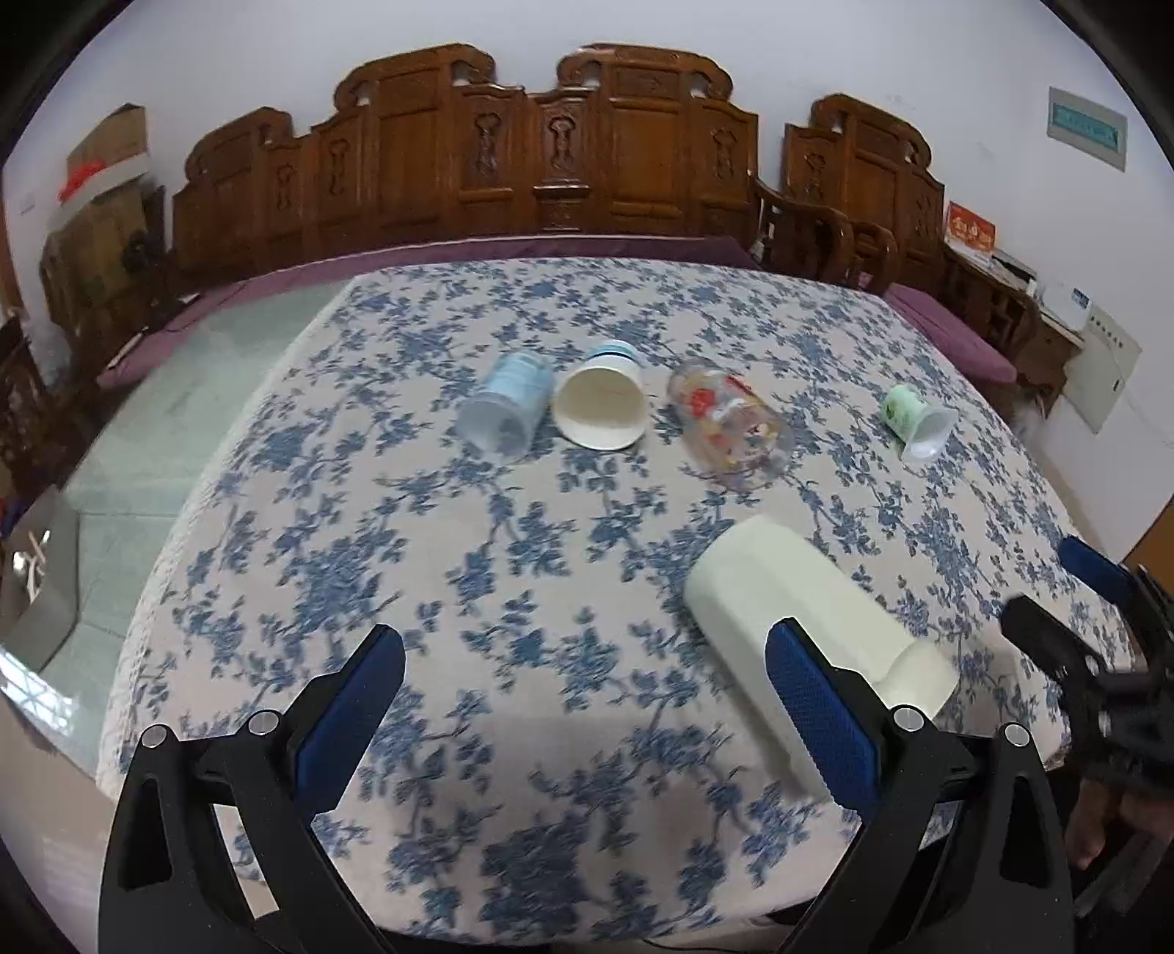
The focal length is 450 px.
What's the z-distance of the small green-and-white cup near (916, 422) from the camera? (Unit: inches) 13.2 in.
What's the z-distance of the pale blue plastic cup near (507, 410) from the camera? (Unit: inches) 12.1 in.
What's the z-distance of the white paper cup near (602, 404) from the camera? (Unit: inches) 13.0 in.
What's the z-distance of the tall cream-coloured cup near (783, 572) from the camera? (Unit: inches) 7.9 in.
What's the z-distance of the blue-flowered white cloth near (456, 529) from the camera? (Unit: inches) 11.5 in.
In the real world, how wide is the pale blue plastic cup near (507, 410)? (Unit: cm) 5.1 cm.
